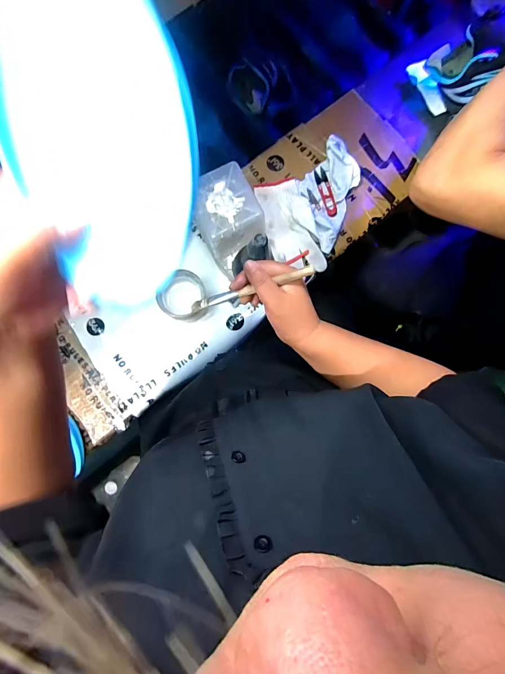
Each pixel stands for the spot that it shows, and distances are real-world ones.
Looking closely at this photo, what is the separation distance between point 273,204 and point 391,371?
0.380m

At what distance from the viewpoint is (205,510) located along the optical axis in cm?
23.9

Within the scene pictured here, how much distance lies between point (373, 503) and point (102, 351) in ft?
1.683

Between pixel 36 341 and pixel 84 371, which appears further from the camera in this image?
pixel 84 371

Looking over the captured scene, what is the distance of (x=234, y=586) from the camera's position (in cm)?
20.1

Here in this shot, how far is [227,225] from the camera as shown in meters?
0.493

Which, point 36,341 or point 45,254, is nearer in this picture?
point 45,254

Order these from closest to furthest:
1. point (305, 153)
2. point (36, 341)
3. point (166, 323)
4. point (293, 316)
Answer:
1. point (36, 341)
2. point (293, 316)
3. point (166, 323)
4. point (305, 153)

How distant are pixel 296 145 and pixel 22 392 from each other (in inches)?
24.63

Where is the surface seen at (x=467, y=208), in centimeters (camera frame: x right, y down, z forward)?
(27.5, -16.4, 41.2)

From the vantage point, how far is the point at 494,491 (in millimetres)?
210

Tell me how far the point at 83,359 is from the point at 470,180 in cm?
65.0

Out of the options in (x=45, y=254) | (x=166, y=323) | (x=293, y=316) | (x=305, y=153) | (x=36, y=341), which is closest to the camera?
(x=45, y=254)

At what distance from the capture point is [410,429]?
0.254 m

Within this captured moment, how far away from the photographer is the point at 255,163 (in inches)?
24.86

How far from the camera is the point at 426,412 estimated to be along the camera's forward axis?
0.268 meters

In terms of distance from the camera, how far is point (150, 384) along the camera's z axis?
57.4cm

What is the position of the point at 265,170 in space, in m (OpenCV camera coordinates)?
(0.026, -0.326, 0.630)

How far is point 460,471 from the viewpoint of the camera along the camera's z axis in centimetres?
22.4

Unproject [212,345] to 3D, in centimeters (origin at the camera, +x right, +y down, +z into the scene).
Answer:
(-7.3, 1.5, 58.4)

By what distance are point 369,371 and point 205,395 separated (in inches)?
8.18

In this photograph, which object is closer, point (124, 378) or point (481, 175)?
point (481, 175)

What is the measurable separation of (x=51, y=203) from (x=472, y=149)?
46.3 cm
